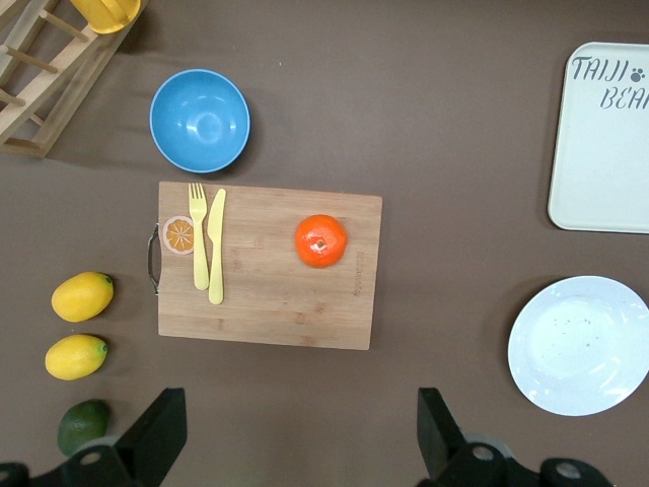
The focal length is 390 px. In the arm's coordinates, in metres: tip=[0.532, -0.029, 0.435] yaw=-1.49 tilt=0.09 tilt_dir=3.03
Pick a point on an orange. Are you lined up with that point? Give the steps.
Orange: at (321, 240)
Where the gripper would land: (325, 244)
Gap right in the picture ~ -0.005 m
Gap up in the picture ~ 0.005 m
Picture right, in the arm's axes = (cos(yaw), sin(yaw)) = (cos(-1.49), sin(-1.49)) = (0.081, -0.997)
Picture up, in the arm's axes = (-sin(yaw), cos(yaw)) = (0.997, 0.081)
Move = gap right * picture right + gap up * picture up = -0.005 * (0.081, -0.997) + 0.005 * (0.997, 0.081) = (0.005, 0.005) m
Goal = tip + move = (0.532, -0.029) + (0.005, 0.005) = (0.537, -0.024) m
Distance to move = sqrt(0.005**2 + 0.005**2) = 0.007 m
Lined up (within 0.02 m)? 0.007 < 0.02, so yes
